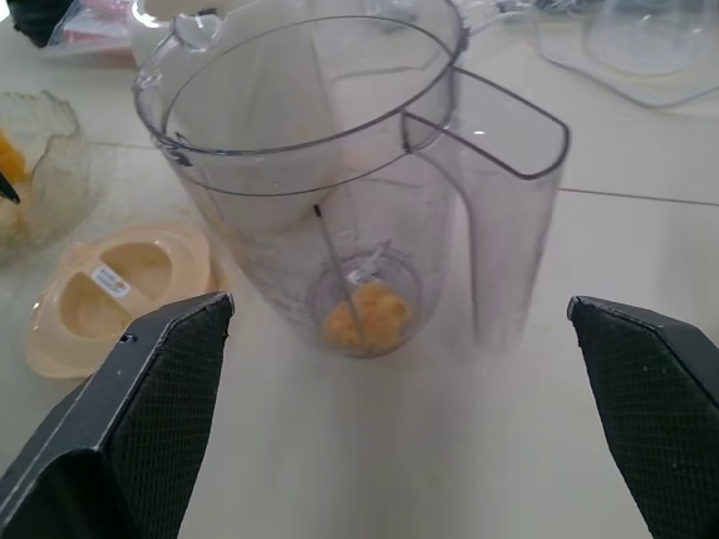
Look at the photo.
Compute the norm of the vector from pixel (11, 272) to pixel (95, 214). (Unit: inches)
Around 2.9 inches, point to point.
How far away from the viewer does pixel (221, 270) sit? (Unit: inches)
The camera is 13.4 inches from pixel (221, 270).
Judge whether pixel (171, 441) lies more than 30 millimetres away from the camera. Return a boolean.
true
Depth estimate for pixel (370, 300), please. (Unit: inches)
Roughly 9.9 inches from the viewpoint.
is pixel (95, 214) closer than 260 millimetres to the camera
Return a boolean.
false
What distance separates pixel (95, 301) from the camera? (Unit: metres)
0.332 metres or so.
